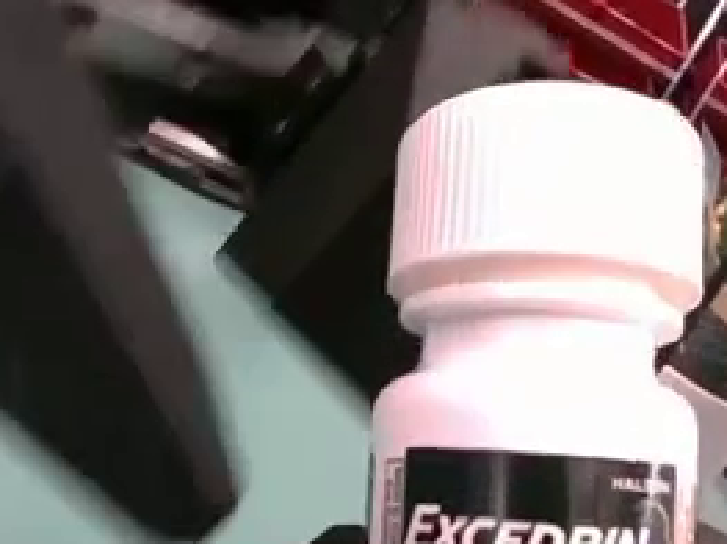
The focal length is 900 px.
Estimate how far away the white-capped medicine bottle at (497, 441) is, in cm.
9.0
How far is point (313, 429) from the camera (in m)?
0.422
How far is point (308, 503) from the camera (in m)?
0.368
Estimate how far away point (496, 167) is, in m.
0.086
